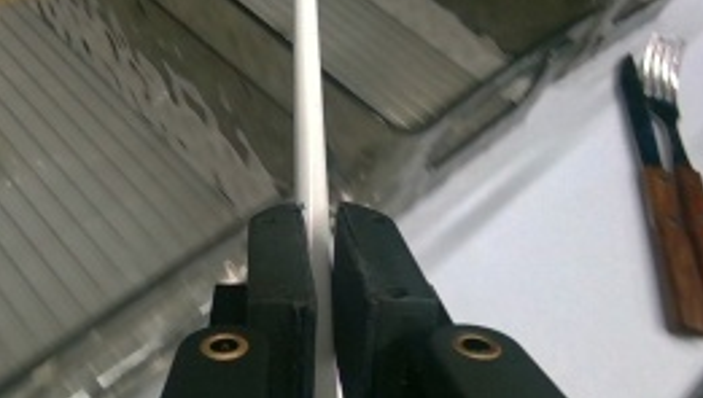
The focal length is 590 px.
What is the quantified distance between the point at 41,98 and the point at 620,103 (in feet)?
1.08

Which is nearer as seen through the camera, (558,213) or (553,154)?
(558,213)

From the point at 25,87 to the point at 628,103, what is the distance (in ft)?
1.12

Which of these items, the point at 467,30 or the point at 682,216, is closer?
the point at 682,216

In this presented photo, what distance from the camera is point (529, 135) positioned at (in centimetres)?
34.2

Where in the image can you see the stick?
(308, 95)

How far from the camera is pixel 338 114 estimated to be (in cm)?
22.2

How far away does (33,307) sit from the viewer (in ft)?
0.69

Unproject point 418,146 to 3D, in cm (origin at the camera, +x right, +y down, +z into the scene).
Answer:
(2.4, -2.0, 22.6)

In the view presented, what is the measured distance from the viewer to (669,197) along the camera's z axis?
322 millimetres

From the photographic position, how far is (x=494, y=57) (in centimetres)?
35.9

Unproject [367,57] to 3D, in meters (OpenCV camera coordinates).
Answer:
(0.008, -0.082, 0.349)

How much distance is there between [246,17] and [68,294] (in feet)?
0.43

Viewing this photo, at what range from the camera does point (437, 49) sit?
0.37 metres

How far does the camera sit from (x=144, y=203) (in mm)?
252

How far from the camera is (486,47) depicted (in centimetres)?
35.8

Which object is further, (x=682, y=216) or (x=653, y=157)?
(x=653, y=157)

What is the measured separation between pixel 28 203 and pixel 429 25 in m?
0.25
